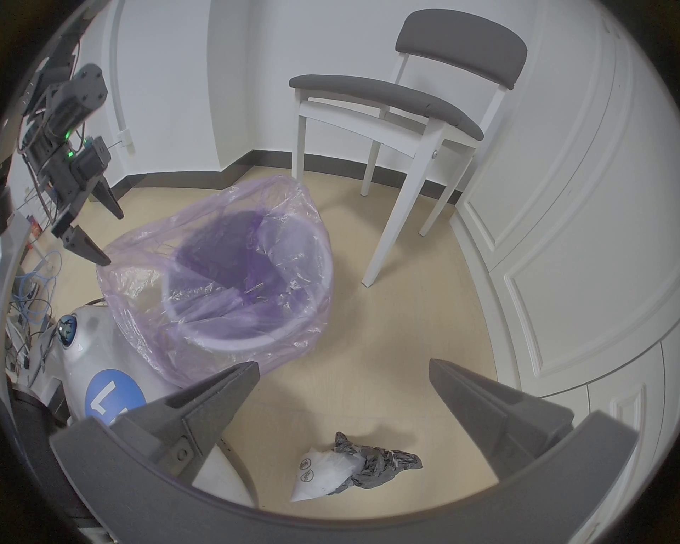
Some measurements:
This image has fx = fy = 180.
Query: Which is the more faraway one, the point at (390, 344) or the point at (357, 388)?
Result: the point at (390, 344)
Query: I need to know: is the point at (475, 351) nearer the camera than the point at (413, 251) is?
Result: yes
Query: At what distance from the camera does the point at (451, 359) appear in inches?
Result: 16.1 inches
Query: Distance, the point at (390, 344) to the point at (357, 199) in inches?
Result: 24.3 inches
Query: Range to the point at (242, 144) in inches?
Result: 27.9 inches
